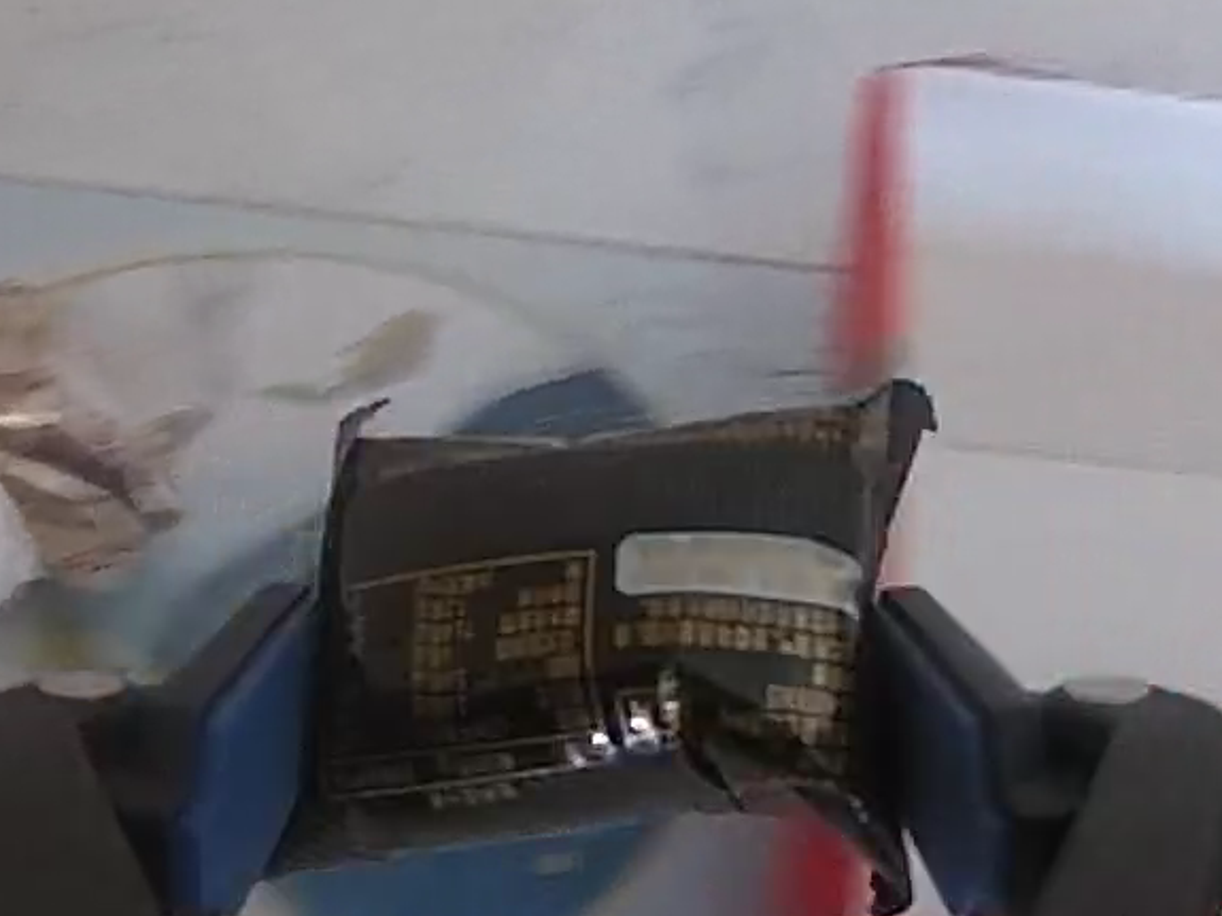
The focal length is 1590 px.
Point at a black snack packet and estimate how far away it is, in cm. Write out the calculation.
Location: (585, 634)
Edges: (319, 602), (867, 646)
Apparent span = sqrt((867 - 319)**2 + (646 - 602)**2) = 550 px
Real span ~ 4.6 cm
Distance from the camera = focal length * real span / apparent span = 1590 * 4.6 / 550 = 13.3 cm
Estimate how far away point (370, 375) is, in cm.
41.6
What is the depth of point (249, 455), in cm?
39.1
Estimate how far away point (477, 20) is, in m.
0.563
